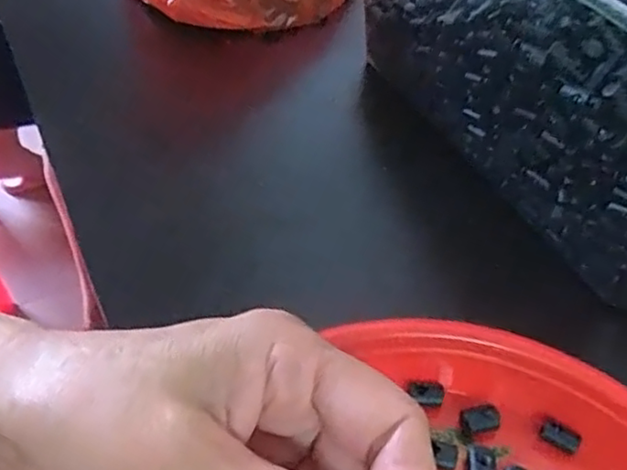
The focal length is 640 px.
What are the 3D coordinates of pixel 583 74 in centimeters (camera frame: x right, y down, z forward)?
(12.0, -7.2, 28.0)

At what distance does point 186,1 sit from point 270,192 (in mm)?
181

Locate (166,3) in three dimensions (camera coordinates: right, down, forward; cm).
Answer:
(-10.5, -16.6, 44.8)

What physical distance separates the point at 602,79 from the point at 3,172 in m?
1.285

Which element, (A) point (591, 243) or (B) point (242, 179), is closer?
(A) point (591, 243)

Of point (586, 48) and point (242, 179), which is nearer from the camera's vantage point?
point (586, 48)

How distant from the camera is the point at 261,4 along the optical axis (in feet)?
1.446

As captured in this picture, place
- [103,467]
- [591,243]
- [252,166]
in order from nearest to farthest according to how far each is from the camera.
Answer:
[103,467] < [591,243] < [252,166]

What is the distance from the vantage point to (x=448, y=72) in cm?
36.1

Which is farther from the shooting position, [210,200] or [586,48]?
[210,200]

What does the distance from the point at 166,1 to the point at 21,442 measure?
1.126 ft

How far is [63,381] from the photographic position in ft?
0.589

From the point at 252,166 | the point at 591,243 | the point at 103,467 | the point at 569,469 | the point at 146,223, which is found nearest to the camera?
the point at 103,467

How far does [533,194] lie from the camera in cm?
33.6

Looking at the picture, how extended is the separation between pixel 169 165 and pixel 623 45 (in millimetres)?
416

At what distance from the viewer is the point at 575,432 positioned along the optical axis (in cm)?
27.0

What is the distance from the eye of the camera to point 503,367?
0.903ft

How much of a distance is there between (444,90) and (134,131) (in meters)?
0.328

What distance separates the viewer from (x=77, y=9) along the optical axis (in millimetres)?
549

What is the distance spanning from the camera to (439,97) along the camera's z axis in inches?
14.90

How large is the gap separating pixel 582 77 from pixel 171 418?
0.223m

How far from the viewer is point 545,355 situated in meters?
0.270

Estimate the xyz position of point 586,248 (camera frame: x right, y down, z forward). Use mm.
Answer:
(133, 6, 316)
